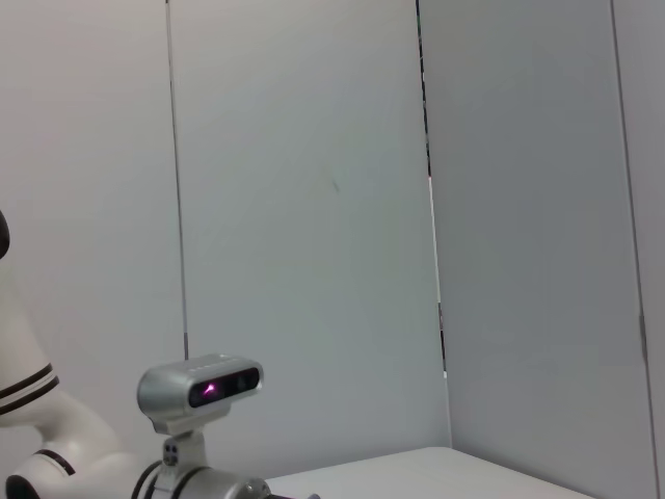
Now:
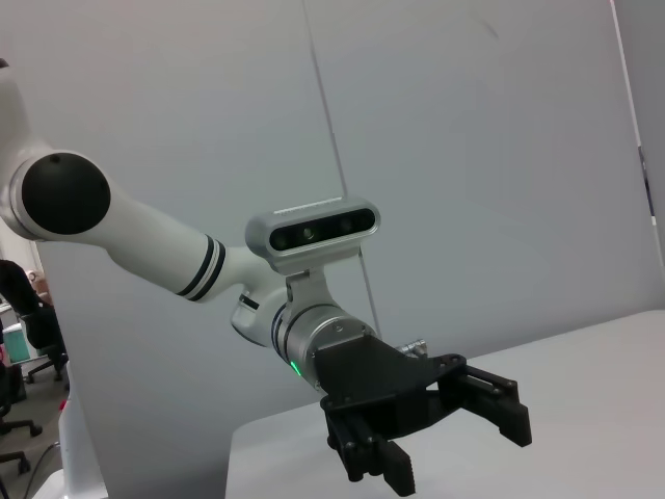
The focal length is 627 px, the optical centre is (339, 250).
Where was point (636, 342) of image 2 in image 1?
[420, 472]
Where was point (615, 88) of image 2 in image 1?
[424, 251]
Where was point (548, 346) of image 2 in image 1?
[345, 470]
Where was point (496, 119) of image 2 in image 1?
[328, 257]
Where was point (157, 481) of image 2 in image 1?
out of view
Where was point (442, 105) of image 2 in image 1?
[285, 236]
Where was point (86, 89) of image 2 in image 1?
out of view
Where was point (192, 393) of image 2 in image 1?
out of view
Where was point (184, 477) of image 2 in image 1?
out of view
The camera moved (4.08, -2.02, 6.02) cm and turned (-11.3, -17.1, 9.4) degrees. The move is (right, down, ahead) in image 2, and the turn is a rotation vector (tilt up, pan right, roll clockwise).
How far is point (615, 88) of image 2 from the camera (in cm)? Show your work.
Same point in image 1: (424, 251)
Lens distortion: small
With the camera's turn undone = (424, 251) rotated by (11.3, 17.1, -9.4) degrees = (621, 87)
Parallax in x = 621 - 615 = 6 px, too small to triangulate
Depth by eye ≈ 86.9 cm
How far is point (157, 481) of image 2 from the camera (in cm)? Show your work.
Same point in image 1: out of view, so can't triangulate
Depth by eye ≈ 86.6 cm
